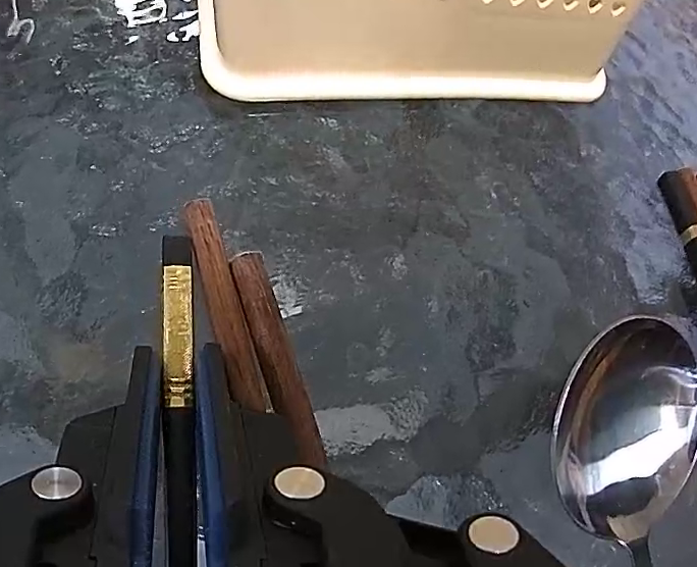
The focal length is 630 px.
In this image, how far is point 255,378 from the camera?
12.7cm

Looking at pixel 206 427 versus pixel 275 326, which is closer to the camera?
pixel 206 427

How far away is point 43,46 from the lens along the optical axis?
167 millimetres

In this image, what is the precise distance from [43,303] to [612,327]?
0.425ft

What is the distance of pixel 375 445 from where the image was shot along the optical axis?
133mm

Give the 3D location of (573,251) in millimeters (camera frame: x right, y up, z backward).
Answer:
(63, 7, -166)

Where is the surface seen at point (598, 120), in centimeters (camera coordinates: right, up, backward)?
(8.6, 5.0, -19.2)

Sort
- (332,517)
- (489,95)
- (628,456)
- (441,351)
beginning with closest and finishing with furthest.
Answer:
(332,517) < (628,456) < (441,351) < (489,95)

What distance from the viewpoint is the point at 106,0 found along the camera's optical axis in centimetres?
18.0

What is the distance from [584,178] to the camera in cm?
17.9

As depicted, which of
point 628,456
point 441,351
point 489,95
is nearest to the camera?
point 628,456

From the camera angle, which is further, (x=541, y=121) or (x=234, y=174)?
(x=541, y=121)

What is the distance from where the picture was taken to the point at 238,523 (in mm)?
78

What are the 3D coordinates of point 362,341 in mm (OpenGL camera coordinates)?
(3, -13, -144)

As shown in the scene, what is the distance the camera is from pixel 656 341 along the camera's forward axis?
5.17 inches

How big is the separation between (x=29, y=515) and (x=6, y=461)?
2.23 inches

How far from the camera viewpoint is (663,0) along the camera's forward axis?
0.789ft

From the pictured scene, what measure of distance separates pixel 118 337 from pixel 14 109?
7.8cm

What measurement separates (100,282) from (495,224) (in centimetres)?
10.2

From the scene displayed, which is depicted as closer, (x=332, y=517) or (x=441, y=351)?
(x=332, y=517)

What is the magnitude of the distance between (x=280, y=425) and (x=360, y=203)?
0.251 feet

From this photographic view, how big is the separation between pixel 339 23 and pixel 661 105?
13.1 centimetres

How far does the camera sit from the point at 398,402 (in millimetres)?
139
